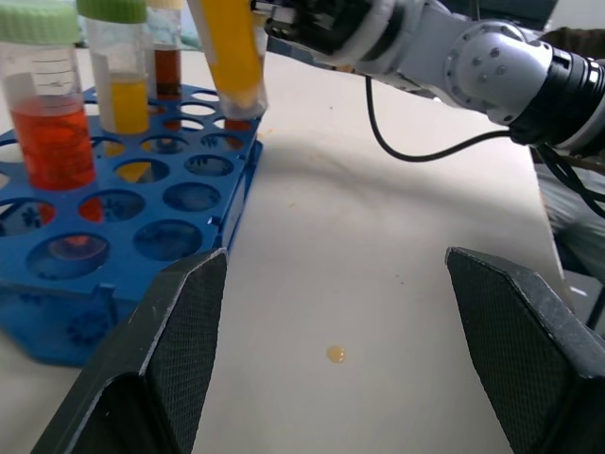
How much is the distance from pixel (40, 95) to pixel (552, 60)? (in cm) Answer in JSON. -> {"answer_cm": 29.3}
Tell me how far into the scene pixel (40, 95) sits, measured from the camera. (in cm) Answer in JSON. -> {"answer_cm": 15.6}
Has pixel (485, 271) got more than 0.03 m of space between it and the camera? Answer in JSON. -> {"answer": true}
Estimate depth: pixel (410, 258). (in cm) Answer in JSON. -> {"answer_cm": 25.7}
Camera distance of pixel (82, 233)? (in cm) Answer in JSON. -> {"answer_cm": 16.0}
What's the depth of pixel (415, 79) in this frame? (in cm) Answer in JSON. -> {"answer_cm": 25.9}
